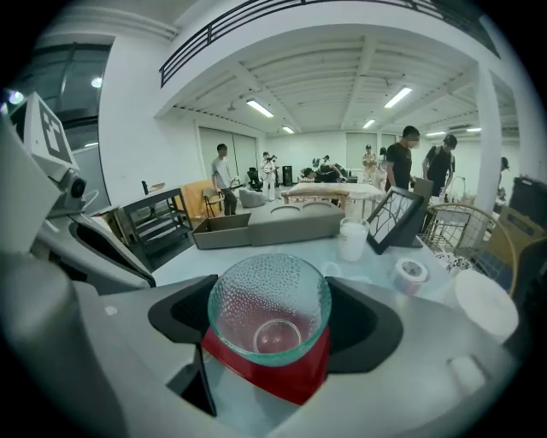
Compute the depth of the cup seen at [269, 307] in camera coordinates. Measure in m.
It's 0.075 meters away.

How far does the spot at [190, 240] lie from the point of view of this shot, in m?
Depth: 1.715 meters.

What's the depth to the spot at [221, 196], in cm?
About 352.6 centimeters from the camera.

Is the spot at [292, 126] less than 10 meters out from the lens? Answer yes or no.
Yes.

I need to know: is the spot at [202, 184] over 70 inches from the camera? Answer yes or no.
Yes.

